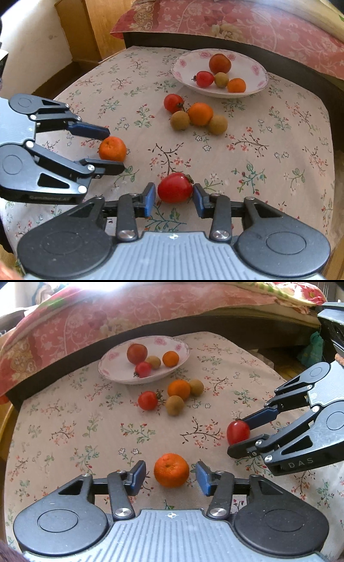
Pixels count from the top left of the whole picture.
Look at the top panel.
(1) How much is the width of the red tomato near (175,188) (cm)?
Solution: Around 3.2 centimeters.
